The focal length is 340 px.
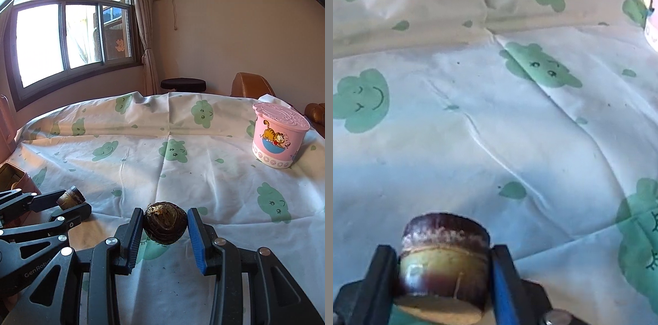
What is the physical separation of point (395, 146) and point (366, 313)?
10.7 centimetres

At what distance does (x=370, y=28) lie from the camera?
0.229 m

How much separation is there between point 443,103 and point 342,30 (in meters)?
0.109

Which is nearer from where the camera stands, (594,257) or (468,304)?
(468,304)

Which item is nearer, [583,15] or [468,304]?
[468,304]

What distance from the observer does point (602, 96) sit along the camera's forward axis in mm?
217

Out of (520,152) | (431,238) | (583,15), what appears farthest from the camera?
(583,15)

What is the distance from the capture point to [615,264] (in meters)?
0.135

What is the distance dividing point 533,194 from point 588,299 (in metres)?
0.054

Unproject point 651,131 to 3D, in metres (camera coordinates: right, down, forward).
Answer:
(0.098, -0.019, 0.195)

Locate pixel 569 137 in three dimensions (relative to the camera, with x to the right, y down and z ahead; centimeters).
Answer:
(4.0, -1.3, 18.0)

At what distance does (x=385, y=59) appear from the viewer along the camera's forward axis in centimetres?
22.5

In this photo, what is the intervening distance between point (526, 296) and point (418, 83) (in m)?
0.160

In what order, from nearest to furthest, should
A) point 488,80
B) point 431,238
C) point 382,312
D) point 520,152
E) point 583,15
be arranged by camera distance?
1. point 382,312
2. point 431,238
3. point 520,152
4. point 488,80
5. point 583,15

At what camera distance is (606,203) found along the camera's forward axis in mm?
154

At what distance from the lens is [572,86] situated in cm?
21.9

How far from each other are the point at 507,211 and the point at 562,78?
0.116m

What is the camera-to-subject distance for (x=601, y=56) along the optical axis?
255mm

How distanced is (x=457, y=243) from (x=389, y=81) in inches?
5.58

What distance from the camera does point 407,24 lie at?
23.7cm

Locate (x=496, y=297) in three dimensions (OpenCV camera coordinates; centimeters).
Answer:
(0.1, 4.1, 9.9)

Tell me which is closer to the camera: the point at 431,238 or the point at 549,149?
the point at 431,238

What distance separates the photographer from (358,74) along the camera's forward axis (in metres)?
0.212
